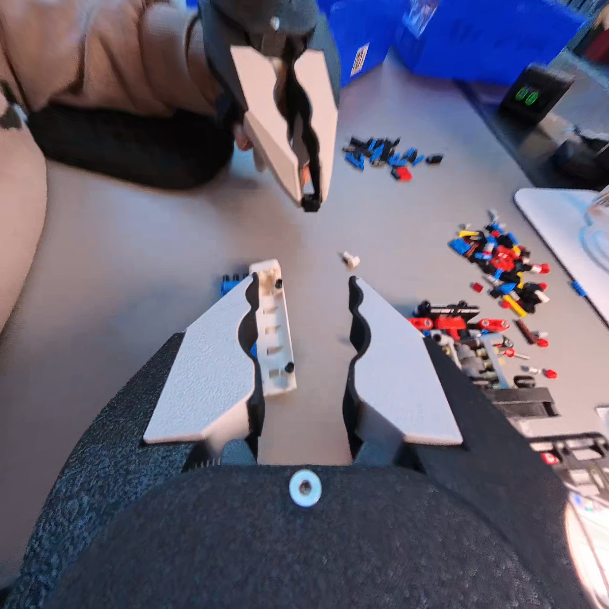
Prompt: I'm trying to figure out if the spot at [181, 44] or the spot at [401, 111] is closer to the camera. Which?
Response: the spot at [181, 44]

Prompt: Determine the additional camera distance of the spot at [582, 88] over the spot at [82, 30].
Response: 211.8 centimetres

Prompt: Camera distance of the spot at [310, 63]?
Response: 18.1 centimetres

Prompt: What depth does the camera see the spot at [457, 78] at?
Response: 50.2 centimetres

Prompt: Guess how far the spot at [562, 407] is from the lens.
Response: 20.5 centimetres

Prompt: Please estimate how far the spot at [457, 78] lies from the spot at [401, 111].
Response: 21.3 centimetres

